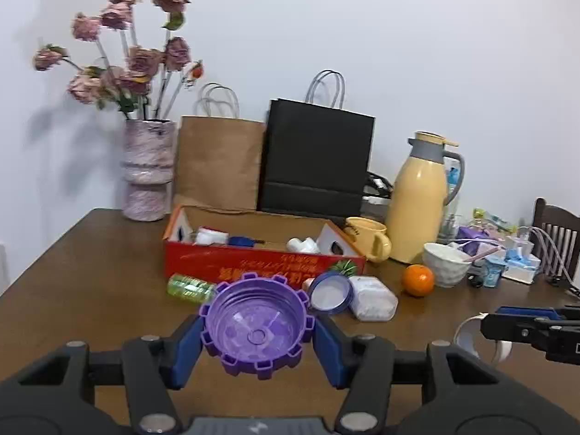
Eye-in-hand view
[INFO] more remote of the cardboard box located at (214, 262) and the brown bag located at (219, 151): the brown bag
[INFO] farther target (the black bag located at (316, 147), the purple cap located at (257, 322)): the black bag
